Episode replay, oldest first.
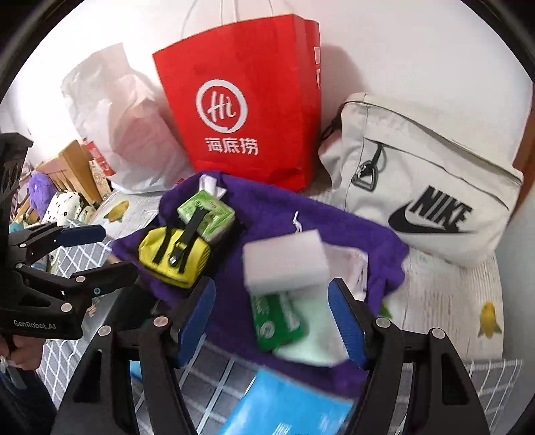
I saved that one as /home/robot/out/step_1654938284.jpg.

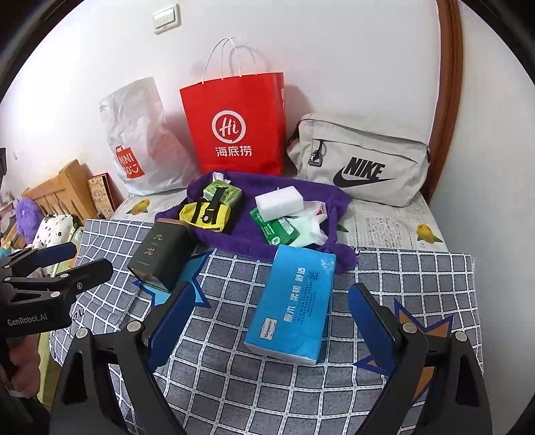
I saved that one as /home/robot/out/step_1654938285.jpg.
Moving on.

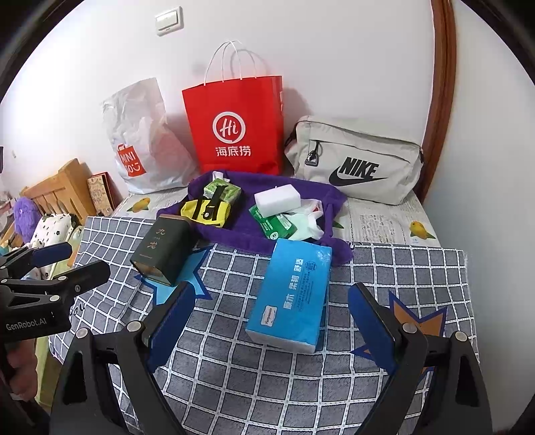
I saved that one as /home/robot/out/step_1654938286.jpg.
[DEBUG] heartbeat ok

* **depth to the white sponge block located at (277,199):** 0.39 m
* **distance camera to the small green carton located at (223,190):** 0.45 m
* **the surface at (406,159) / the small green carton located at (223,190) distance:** 0.45 m
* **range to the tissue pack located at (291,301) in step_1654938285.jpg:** 0.24 m
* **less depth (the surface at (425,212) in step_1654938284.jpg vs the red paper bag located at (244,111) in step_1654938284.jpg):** The surface at (425,212) in step_1654938284.jpg
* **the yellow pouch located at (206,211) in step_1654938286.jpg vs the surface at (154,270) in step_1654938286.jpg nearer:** The surface at (154,270) in step_1654938286.jpg
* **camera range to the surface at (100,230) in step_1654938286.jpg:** 0.43 m
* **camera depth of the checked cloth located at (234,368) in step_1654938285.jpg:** 0.23 m
